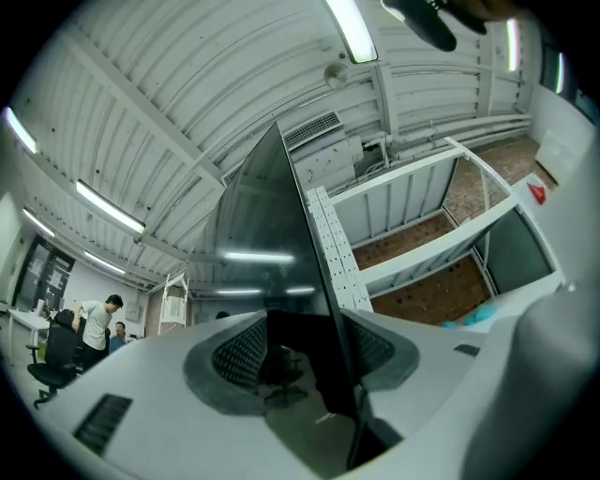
Prompt: Is pixel (342,185) nearer than 90 centimeters to the camera or not?
Response: nope

Prompt: Estimate the camera's range to pixel (376,219).
Response: About 92.1 centimeters.

Prompt: Could you check which is nearer to the camera, pixel (268,112) or pixel (220,151)?
Response: Pixel (268,112), it seems.

